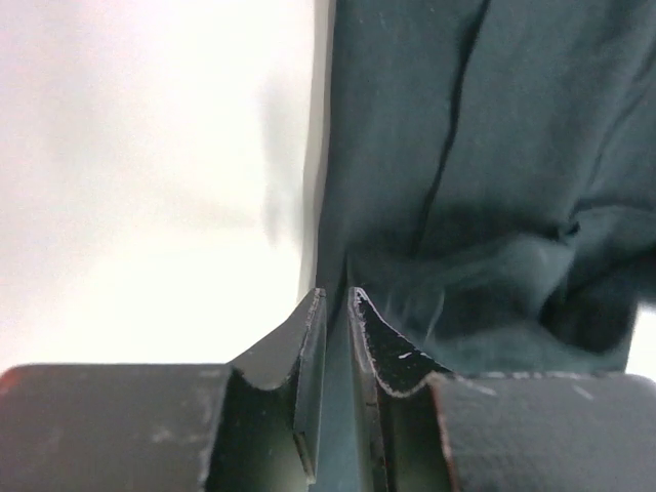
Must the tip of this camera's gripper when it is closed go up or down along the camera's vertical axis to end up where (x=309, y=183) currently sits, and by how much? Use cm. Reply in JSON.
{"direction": "up", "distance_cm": 4.7}

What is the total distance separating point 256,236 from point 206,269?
0.084 ft

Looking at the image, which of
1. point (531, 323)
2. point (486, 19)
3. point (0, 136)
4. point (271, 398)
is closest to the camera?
point (271, 398)

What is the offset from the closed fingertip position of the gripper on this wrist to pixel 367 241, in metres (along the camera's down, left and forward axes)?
(-0.022, -0.016, 0.051)

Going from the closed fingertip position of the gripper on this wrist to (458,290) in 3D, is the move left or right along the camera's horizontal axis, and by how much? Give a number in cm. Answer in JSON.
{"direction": "right", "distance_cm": 6.6}

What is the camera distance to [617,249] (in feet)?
0.845

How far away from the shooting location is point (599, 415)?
0.031 metres

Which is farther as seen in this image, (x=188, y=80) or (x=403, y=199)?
(x=403, y=199)

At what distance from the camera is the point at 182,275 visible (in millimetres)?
169

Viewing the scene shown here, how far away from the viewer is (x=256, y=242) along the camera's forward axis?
17.7 cm

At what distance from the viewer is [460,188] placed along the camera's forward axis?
0.219 meters

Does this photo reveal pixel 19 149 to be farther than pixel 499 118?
No

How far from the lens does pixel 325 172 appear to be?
180 millimetres

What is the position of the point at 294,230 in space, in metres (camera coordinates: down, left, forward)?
(-0.008, 0.018, 0.182)

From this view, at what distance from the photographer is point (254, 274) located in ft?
0.595

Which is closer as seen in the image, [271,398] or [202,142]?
[271,398]

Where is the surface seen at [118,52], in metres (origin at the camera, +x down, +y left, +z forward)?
(-0.067, 0.074, 0.136)

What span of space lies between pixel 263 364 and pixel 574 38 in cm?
22.8

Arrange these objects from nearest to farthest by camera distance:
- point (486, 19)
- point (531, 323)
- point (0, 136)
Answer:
1. point (0, 136)
2. point (486, 19)
3. point (531, 323)

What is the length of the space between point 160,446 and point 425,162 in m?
0.199

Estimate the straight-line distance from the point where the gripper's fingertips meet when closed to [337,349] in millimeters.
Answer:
60

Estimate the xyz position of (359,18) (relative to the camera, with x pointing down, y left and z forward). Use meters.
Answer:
(-0.093, -0.011, 0.161)

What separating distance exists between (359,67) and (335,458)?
20.4 cm

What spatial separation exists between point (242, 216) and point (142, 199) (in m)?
0.039

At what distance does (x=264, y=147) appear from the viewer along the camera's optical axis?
0.166 meters

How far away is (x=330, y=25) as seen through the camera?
0.526ft

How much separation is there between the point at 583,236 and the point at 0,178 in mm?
292
